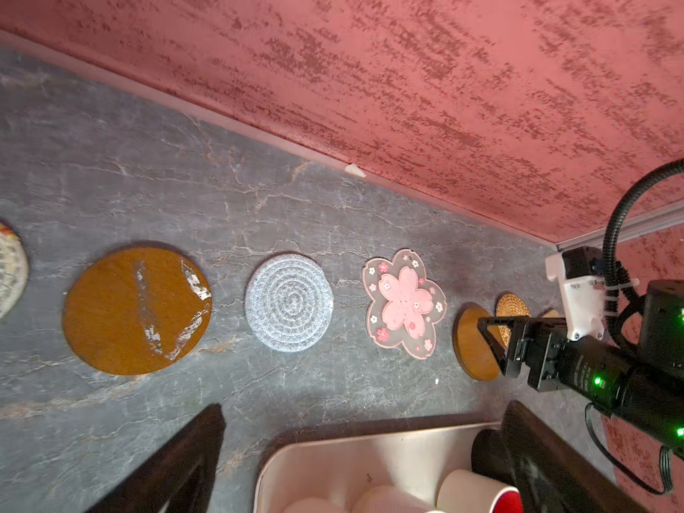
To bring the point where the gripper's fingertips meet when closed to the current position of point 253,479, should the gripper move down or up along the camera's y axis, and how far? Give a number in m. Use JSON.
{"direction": "down", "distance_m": 0.150}

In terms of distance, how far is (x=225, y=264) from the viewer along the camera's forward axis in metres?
0.33

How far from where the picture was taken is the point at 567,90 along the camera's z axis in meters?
0.33

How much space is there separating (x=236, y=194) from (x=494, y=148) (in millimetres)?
377

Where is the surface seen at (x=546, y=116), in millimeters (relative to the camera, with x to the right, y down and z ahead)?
(273, -175, 363)

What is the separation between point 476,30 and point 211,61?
0.29m

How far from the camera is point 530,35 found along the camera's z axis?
278mm

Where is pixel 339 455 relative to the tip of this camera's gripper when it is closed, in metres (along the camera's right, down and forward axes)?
(-0.009, 0.156, 0.225)

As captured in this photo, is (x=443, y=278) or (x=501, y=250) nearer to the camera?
(x=443, y=278)

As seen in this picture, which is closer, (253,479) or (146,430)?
(146,430)

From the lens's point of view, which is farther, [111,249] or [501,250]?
[501,250]

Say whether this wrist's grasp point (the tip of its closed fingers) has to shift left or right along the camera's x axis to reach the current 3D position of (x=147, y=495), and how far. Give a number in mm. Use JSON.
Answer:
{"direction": "left", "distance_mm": 49}

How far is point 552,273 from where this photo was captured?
1.045ft

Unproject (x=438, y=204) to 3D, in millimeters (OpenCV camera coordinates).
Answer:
(182, -92, 528)

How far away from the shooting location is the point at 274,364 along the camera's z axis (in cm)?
32.3

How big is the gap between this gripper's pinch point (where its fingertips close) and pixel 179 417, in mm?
252

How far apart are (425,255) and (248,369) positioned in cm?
30.9

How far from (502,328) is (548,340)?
7.6cm

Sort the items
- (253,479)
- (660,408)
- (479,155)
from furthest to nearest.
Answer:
(479,155) → (253,479) → (660,408)

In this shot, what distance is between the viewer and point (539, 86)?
327mm

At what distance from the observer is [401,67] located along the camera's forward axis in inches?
12.66

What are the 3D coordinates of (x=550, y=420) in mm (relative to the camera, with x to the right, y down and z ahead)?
(376, 276, 492)

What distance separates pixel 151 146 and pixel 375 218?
0.29m

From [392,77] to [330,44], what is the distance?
7.7 centimetres

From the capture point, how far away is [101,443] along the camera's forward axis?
0.25m

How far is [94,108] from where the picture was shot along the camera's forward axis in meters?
0.32

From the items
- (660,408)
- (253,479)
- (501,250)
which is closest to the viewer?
(660,408)
